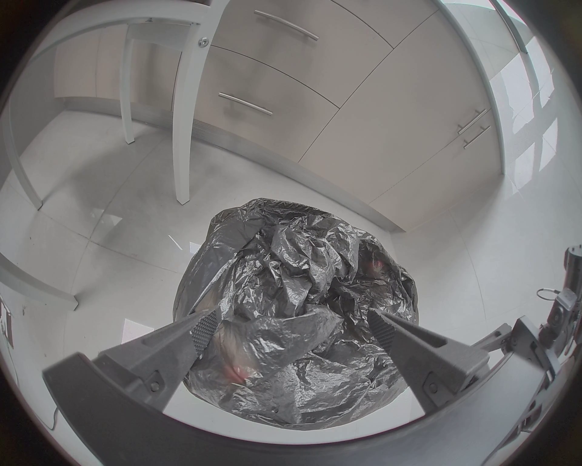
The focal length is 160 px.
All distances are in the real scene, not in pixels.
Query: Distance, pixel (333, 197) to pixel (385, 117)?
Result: 410 mm.
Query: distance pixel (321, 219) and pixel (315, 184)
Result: 541 mm.
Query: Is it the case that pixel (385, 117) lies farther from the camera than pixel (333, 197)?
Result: No.
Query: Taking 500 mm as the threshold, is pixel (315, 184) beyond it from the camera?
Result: Yes.
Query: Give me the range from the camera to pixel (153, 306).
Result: 233 mm.
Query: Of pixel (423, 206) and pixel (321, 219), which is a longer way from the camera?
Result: Pixel (423, 206).
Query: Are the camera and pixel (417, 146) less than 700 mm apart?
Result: Yes.
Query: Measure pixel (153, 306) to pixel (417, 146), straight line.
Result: 843 mm.
